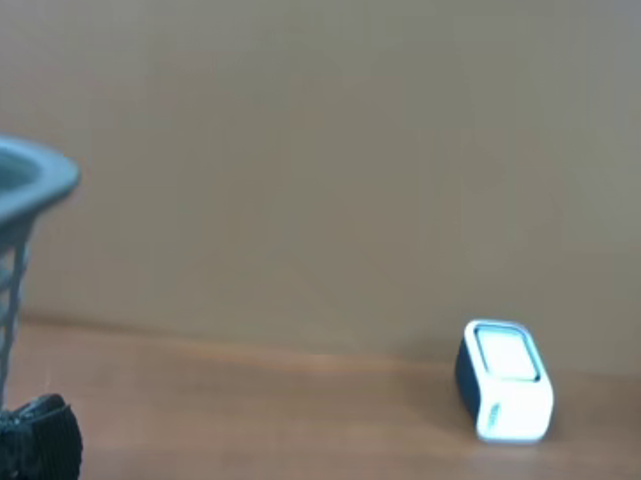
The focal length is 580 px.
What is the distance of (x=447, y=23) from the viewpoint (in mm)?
609

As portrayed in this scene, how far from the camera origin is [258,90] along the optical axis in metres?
0.63

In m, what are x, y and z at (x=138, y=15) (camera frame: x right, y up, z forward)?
(-0.181, 0.228, 0.602)

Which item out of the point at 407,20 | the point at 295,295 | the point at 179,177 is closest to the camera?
the point at 407,20

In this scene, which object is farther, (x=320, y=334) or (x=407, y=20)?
(x=320, y=334)

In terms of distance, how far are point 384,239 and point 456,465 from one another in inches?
10.55

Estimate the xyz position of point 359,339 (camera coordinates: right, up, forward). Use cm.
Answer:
(5.2, -12.8, 74.5)

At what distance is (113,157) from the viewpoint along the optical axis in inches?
25.73

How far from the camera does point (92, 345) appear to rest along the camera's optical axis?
69.0cm

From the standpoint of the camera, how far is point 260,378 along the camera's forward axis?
2.208ft

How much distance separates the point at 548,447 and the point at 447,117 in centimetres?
39.2

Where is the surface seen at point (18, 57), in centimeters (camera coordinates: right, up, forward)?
(-29.9, 18.4, 61.5)

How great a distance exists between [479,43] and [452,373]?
0.41 m

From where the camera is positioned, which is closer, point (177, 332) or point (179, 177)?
point (179, 177)

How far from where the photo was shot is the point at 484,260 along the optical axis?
713mm

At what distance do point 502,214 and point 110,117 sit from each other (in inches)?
18.10

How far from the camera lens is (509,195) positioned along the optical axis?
0.68 metres

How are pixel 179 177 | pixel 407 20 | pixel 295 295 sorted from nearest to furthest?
pixel 407 20 → pixel 179 177 → pixel 295 295

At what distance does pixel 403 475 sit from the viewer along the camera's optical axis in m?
0.55

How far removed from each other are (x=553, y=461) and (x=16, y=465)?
62.9 cm

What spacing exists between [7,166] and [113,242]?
300 millimetres

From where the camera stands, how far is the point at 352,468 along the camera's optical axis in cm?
55.6

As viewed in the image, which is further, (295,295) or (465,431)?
(295,295)
